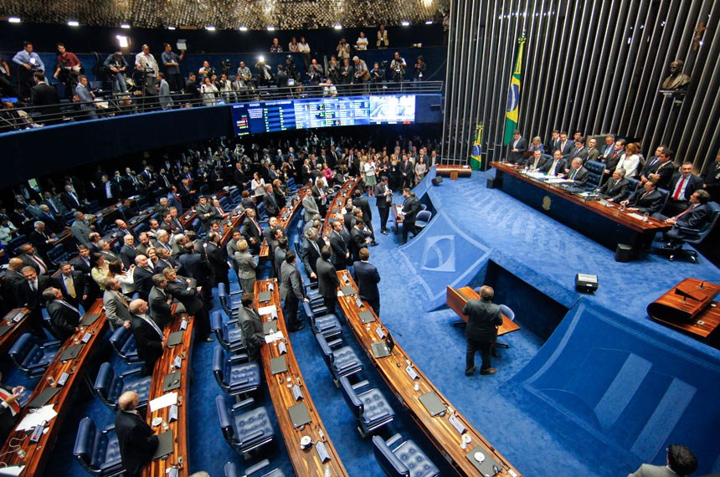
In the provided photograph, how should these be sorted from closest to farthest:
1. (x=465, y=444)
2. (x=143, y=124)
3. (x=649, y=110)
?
(x=465, y=444)
(x=649, y=110)
(x=143, y=124)

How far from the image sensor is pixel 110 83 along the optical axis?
12.0 meters

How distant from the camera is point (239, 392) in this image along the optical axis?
16.5ft

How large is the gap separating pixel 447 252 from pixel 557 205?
2656 millimetres

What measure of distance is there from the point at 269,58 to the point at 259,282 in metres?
13.6

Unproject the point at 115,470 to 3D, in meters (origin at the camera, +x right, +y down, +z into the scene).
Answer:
(-2.63, 2.50, 3.95)

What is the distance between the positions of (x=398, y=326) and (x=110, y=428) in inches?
185

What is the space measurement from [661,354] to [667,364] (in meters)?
0.13

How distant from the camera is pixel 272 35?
17.6 meters

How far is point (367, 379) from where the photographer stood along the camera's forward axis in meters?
5.96

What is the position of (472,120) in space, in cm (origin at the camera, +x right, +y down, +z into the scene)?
(465, -490, 1517)

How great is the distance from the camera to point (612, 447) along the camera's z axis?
4.52m

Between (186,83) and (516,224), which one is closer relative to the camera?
(516,224)

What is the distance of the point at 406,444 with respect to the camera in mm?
4355

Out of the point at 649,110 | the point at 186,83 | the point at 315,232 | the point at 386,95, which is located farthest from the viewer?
the point at 386,95

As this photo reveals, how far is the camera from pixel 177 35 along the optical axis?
16.0 metres

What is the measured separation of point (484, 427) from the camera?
5031mm

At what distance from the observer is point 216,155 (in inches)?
579

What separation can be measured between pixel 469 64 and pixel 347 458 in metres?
14.9

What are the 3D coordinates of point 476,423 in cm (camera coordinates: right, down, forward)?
(162, 256, 509)

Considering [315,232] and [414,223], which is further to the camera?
[414,223]

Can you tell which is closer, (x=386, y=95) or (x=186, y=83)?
(x=186, y=83)

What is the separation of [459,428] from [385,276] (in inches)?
202
